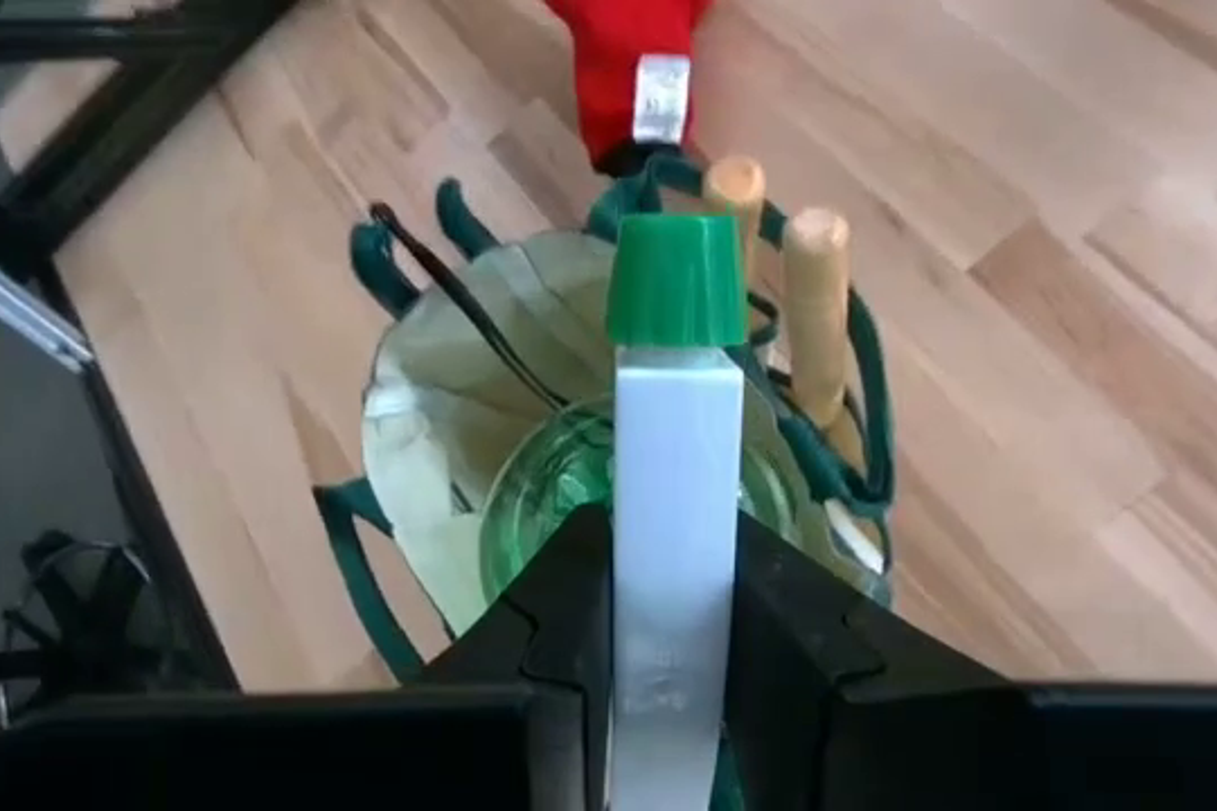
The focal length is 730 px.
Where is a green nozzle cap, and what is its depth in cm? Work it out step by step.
Position in the image: (674, 296)
Opposite edges: (611, 280), (742, 280)
Size in the image = 742 − 611 = 131 px
True size ≈ 1.4 cm
Depth = focal length × true size / size in the image = 730 × 1.4 / 131 = 7.8 cm
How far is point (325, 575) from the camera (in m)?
0.429
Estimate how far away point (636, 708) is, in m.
0.087
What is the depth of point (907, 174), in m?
0.359
